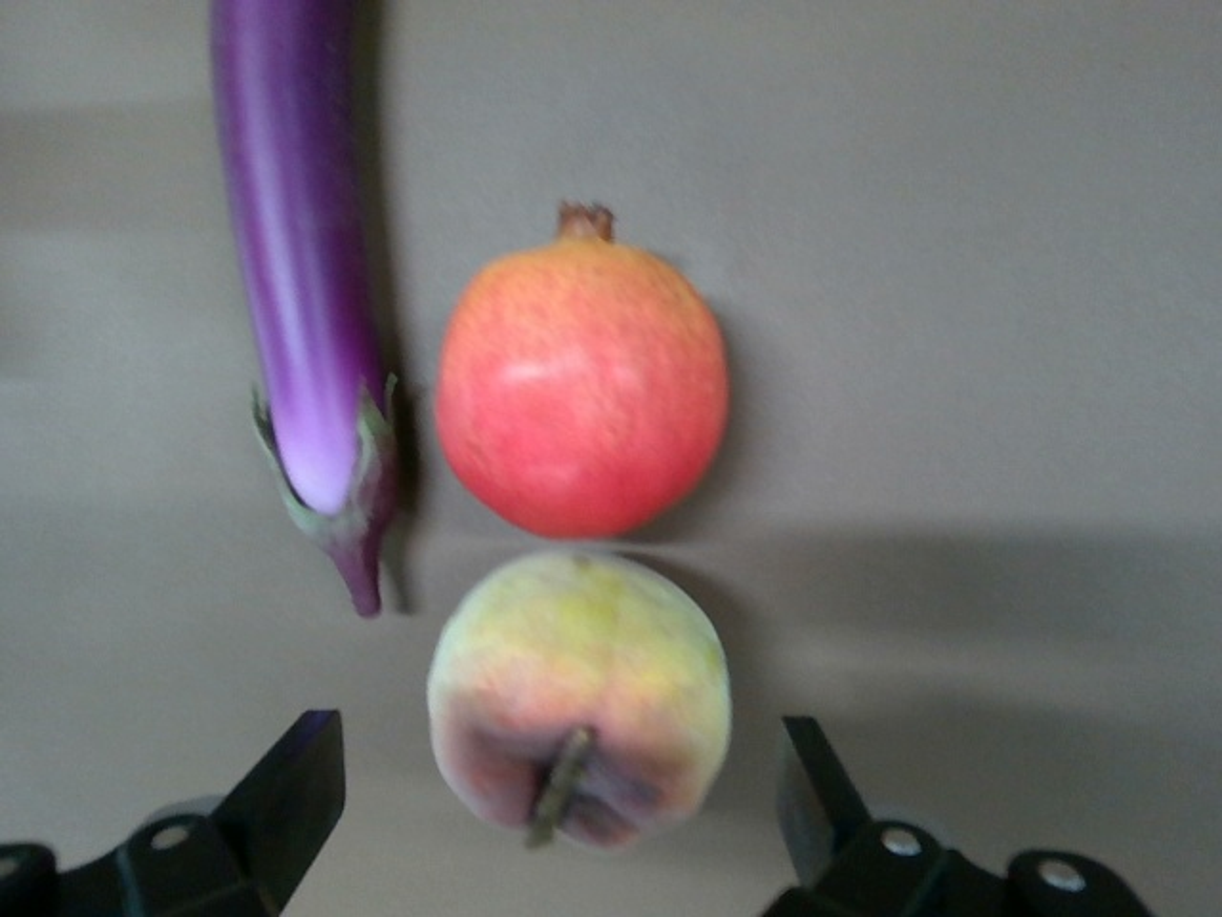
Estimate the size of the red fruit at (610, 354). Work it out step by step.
Physical size ≈ 7.6 cm
Endpoints: (474, 491), (686, 279)
Size in the image = sqrt((686 - 474)^2 + (491 - 279)^2) = 300 px
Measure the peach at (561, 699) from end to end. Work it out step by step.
Physical size ≈ 7.7 cm
Endpoints: (428, 699), (730, 699)
Size in the image = 730 - 428 = 302 px
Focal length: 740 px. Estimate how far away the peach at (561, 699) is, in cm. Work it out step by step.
Distance = focal length * physical size / size in the image = 740 * 7.7 / 302 = 18.9 cm
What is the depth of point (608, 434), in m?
0.17
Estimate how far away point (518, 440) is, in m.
0.17
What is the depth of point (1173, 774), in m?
0.21
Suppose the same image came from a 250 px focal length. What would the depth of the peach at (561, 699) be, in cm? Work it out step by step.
Distance = focal length * physical size / size in the image = 250 * 7.7 / 302 = 6.4 cm
